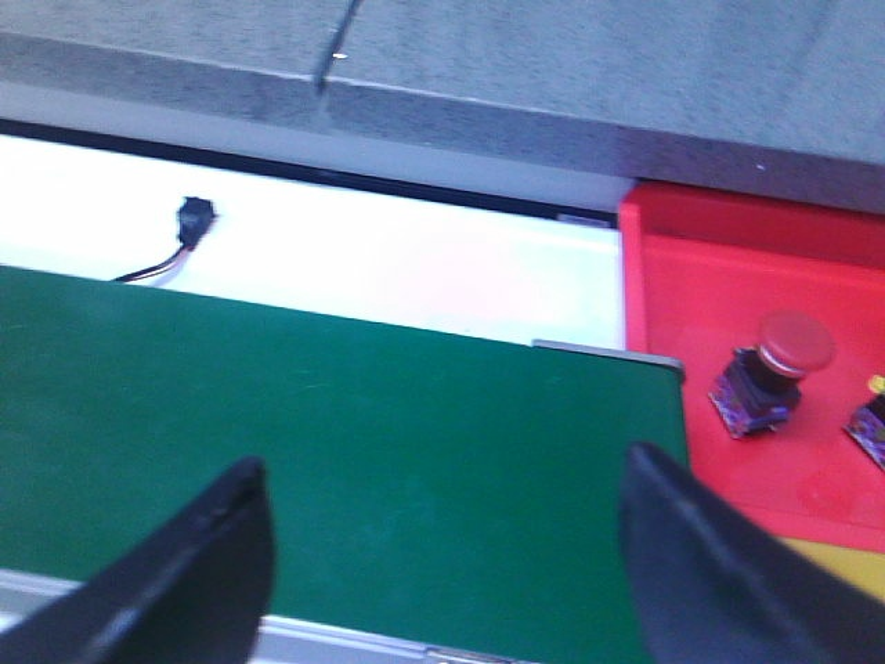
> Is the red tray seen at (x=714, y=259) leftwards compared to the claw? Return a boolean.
False
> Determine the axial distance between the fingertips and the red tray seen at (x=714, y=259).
Approx. 35.7 centimetres.
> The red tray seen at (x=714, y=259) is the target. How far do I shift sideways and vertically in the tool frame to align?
Right: 19.1 centimetres, down: 5.8 centimetres.
